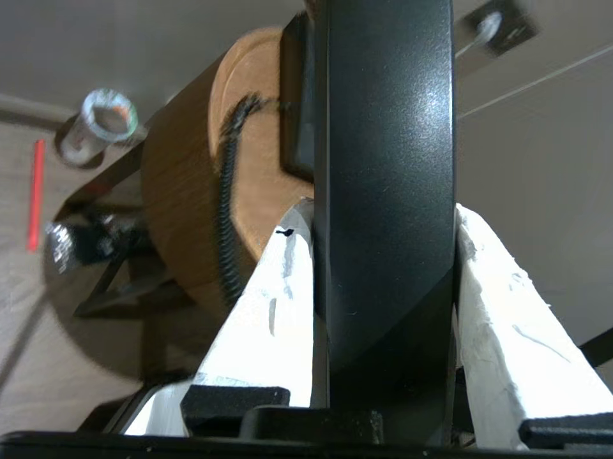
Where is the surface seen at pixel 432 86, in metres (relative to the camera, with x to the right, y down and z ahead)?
(0.035, -0.039, 0.111)

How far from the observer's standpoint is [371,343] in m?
0.114

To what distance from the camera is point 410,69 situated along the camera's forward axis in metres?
0.112

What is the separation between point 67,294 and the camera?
0.848 metres

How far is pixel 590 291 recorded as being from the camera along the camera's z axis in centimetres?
83.9

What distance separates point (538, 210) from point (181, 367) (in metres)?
0.908

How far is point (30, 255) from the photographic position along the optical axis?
82.8cm

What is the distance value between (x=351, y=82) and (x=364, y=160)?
2.1cm

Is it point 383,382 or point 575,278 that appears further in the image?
point 575,278

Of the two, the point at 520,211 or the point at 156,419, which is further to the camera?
the point at 520,211

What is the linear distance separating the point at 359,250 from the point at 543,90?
107.6 cm

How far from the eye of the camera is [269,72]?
525mm

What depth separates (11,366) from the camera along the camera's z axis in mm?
759

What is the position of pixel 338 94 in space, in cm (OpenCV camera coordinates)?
(0.9, -3.6, 11.2)

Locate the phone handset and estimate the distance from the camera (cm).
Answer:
[387,192], 11.2 cm

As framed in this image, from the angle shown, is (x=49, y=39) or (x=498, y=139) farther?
(x=498, y=139)

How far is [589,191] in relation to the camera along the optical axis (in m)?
0.863

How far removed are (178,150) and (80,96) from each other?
498 mm
